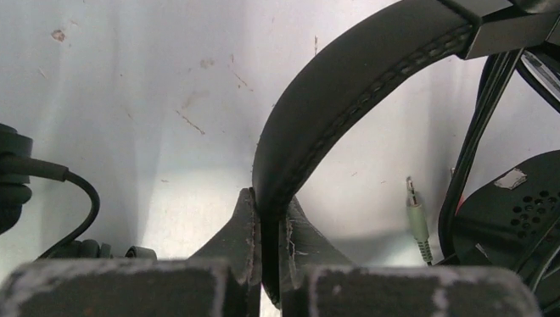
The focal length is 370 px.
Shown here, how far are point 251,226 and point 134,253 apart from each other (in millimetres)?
61

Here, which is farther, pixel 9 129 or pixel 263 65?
pixel 263 65

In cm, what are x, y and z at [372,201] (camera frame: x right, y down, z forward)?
(5.0, 2.3, 19.7)

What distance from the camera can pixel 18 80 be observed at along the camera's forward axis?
0.130 meters

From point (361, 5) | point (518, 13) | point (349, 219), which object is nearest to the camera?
point (518, 13)

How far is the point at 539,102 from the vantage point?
0.754 feet

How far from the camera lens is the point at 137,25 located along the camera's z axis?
14.0 cm

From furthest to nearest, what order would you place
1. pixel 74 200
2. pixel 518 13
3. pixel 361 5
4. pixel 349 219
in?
pixel 349 219 → pixel 361 5 → pixel 74 200 → pixel 518 13

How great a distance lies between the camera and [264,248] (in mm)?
107

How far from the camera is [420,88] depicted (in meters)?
0.194

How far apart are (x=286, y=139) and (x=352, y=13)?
0.341 feet

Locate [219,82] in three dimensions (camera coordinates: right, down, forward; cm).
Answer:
(-2.6, -3.3, 15.6)

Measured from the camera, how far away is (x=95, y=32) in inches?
5.35

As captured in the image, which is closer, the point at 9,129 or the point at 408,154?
the point at 9,129

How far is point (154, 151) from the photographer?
0.498 ft

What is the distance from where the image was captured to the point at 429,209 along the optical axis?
8.39 inches

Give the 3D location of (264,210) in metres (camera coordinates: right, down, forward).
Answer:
(-0.005, 0.015, 0.104)

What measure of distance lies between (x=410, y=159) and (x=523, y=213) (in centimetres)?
5.8

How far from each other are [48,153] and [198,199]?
0.061 m

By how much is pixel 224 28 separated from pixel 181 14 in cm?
1.8

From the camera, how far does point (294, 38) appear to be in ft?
0.538

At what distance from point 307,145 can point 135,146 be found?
3.45 inches

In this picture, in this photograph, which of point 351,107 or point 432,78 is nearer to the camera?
point 351,107
